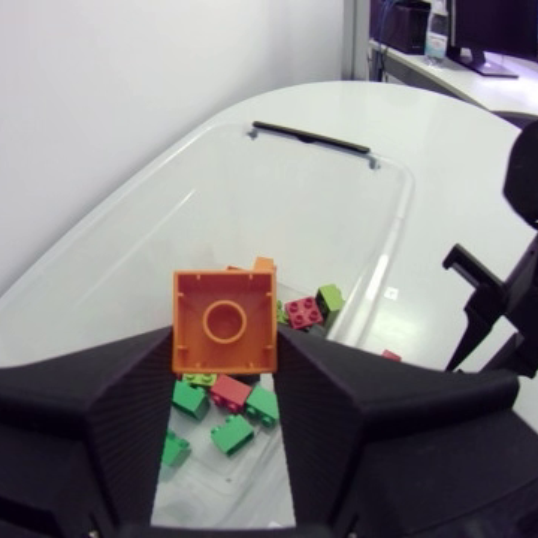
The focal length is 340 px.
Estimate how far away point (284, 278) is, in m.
0.390
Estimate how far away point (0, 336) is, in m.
0.172
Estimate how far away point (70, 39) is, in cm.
39.3
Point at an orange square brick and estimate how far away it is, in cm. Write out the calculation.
Position in the image: (226, 322)
Edges: (174, 322), (275, 322)
Size in the image = 275 - 174 = 101 px
Real size ~ 3.2 cm
Distance = focal length * real size / size in the image = 340 * 3.2 / 101 = 10.8 cm
